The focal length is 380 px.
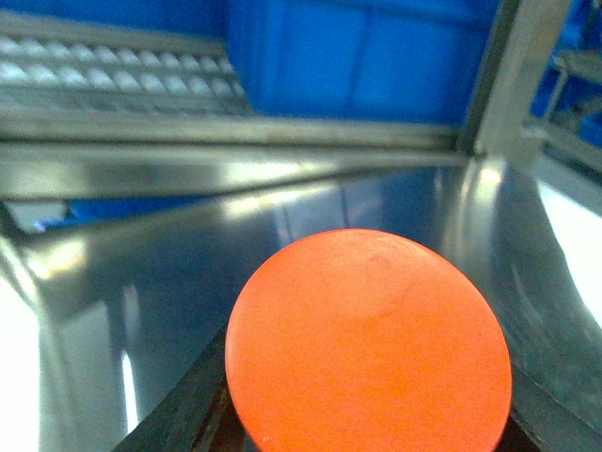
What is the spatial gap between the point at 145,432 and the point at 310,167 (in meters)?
0.450

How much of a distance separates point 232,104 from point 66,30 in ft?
1.419

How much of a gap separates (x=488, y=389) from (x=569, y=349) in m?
0.318

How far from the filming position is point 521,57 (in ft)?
1.498

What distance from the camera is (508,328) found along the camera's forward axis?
32.5 centimetres

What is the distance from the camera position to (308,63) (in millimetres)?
479

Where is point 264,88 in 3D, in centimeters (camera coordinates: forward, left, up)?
(48.9, 5.5, 18.9)

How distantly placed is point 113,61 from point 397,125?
1.590 feet

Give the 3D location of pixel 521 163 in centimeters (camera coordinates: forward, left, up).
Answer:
(55.4, -31.7, 10.5)

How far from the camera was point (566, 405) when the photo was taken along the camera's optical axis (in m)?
0.269

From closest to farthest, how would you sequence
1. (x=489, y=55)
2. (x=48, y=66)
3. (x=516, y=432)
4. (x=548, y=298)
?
(x=516, y=432) < (x=548, y=298) < (x=489, y=55) < (x=48, y=66)

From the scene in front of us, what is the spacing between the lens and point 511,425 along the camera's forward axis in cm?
6.3

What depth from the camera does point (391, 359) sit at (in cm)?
6.2

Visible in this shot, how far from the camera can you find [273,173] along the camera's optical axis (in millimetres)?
469

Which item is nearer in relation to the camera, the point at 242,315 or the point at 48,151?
the point at 242,315

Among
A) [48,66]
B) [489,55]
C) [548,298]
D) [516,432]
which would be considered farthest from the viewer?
[48,66]

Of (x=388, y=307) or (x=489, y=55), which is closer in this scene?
(x=388, y=307)

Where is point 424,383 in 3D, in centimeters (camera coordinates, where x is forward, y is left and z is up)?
(6.1, -1.9, -2.4)

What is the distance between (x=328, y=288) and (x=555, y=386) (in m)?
0.300

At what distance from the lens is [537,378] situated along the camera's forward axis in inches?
11.24

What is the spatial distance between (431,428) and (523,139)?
58.4cm

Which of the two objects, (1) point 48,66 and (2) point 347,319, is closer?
(2) point 347,319

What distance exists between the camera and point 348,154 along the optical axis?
1.675ft
